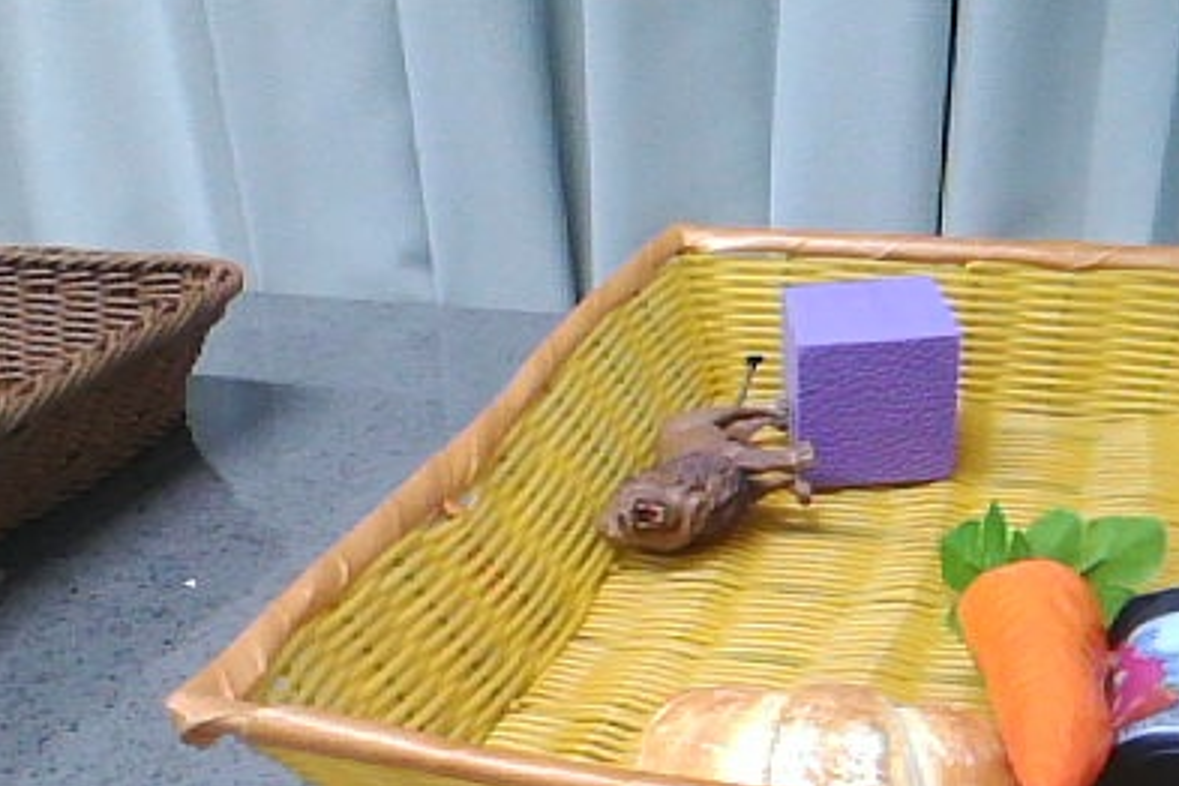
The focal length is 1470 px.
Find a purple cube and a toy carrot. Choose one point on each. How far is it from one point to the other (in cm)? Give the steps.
Purple cube: pixel (868, 382), depth ≈ 54.3 cm
Toy carrot: pixel (1051, 667), depth ≈ 35.6 cm
Gap across the image ≈ 9.3 cm
Depth gap = 54.3 - 35.6 = 18.7 cm
Total distance = √(gap across the image² + depth gap²) = √(9.3² + 18.7²) = 20.9 cm
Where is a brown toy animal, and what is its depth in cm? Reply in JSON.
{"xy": [688, 481], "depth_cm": 51.6}
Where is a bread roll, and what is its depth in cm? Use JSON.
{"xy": [832, 748], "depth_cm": 33.1}
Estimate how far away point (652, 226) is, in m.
0.786
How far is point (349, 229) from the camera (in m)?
0.837
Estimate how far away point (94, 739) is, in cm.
45.4
